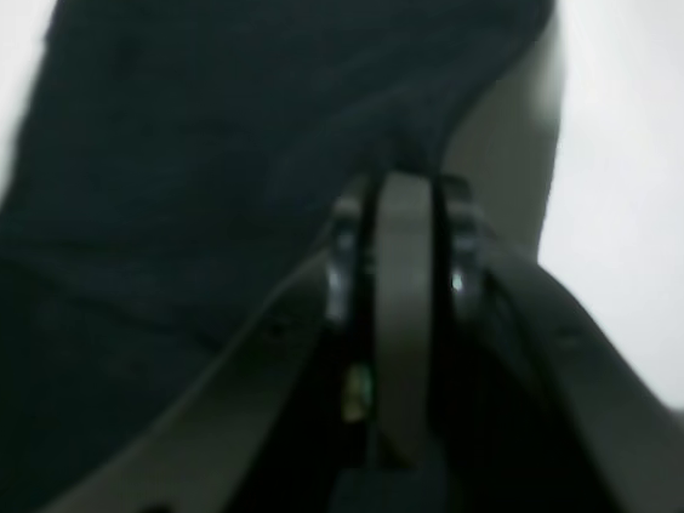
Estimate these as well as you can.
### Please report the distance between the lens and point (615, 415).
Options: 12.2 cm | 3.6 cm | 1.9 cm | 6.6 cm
6.6 cm

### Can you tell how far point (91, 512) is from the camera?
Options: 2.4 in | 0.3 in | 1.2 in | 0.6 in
2.4 in

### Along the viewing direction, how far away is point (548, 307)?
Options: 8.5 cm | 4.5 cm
8.5 cm

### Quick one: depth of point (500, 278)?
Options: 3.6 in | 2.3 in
3.6 in

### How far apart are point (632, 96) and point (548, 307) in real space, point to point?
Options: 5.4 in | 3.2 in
5.4 in

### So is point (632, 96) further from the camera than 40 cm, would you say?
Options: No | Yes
No

